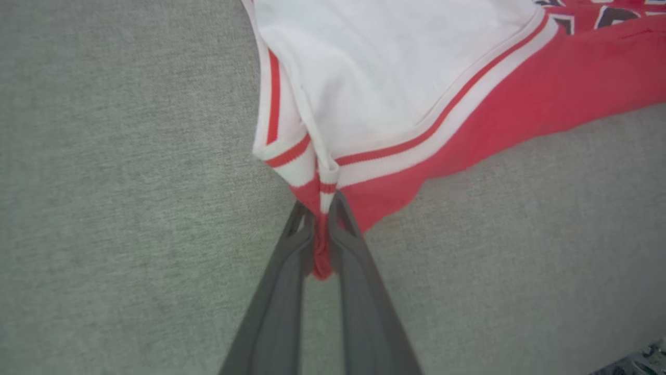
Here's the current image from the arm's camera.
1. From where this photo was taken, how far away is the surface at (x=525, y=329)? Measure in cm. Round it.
13
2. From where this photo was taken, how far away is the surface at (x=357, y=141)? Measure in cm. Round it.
12
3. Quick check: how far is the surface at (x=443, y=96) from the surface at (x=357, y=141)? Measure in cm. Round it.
5
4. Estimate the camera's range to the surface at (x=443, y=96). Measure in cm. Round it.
13
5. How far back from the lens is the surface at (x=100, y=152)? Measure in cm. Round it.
12
